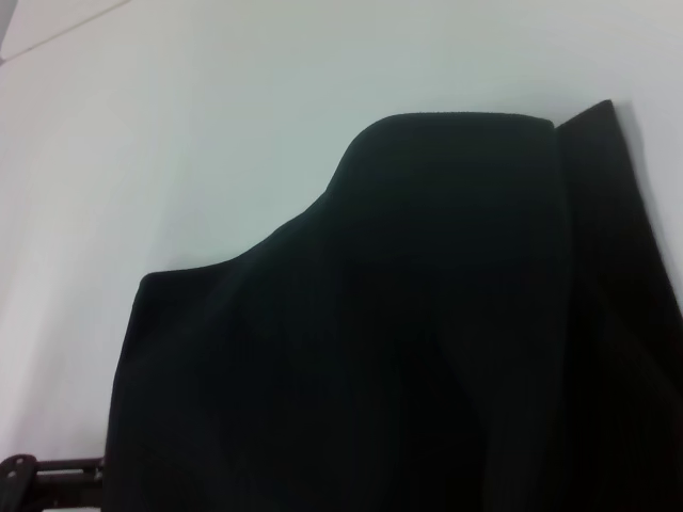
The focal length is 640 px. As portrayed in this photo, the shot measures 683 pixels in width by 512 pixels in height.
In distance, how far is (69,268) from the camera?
18.29 inches

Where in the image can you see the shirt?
(427, 321)

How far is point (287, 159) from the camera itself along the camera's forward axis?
1.166 feet

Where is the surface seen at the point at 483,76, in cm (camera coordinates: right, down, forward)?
(6.1, -8.1, 29.1)

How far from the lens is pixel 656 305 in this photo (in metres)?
0.213

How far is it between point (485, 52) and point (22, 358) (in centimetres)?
37.4

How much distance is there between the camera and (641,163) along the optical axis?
0.232m

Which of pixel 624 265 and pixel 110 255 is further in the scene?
pixel 110 255

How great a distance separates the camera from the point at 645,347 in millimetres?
211

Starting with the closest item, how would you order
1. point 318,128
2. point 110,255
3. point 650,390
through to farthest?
point 650,390
point 318,128
point 110,255

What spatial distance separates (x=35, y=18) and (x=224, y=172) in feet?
1.475

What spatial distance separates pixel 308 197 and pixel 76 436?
0.671ft

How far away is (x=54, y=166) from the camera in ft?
1.771

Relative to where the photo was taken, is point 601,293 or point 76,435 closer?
point 601,293

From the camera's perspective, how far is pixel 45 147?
564 mm

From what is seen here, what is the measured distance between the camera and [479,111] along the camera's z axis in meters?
0.285

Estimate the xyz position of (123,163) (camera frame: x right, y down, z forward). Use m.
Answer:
(-0.162, -0.068, 0.469)

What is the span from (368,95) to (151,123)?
0.658 ft
